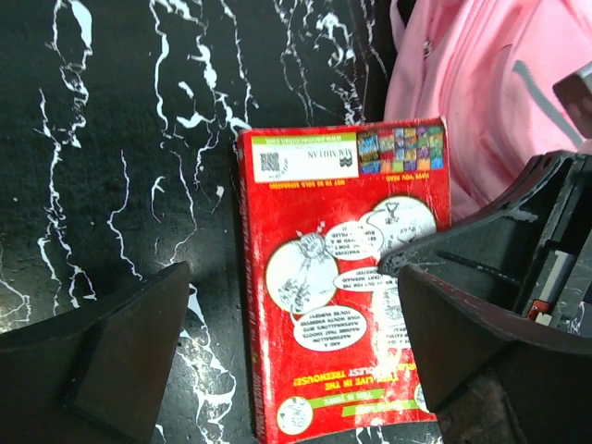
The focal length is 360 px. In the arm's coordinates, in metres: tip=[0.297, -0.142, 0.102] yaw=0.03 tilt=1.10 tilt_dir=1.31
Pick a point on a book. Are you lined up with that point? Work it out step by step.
Book: at (331, 198)
Going straight down, the gripper lands at: (221, 274)
Offset right in the image ≈ 0.057 m
Offset up in the image ≈ 0.048 m
Image right, in the arm's axes = (cos(yaw), sin(yaw)) = (cos(0.03), sin(0.03)) = (1.000, 0.030)
Image up, in the arm's axes = (-sin(yaw), cos(yaw)) = (-0.030, 1.000)
Move = offset right · image right + offset up · image up = 0.057 · (1.000, 0.030) + 0.048 · (-0.030, 1.000) = (0.056, 0.050) m
Goal = tip + move = (0.297, -0.142) + (0.056, 0.050) = (0.353, -0.092) m
Distance to move = √(0.056² + 0.050²) = 0.075 m
Lined up (within 0.02 m)? 0.075 ≥ 0.02, so no
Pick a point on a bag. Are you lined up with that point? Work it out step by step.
Bag: at (479, 64)
Going straight down, the gripper lands at: (221, 274)
Offset right in the image ≈ 0.158 m
Offset up in the image ≈ 0.152 m
Image right, in the arm's axes = (cos(yaw), sin(yaw)) = (cos(0.03), sin(0.03)) = (1.000, 0.030)
Image up, in the arm's axes = (-sin(yaw), cos(yaw)) = (-0.030, 1.000)
Move = offset right · image right + offset up · image up = 0.158 · (1.000, 0.030) + 0.152 · (-0.030, 1.000) = (0.153, 0.157) m
Goal = tip + move = (0.297, -0.142) + (0.153, 0.157) = (0.450, 0.015) m
Distance to move = √(0.153² + 0.157²) = 0.219 m
Lined up (within 0.02 m)? 0.219 ≥ 0.02, so no
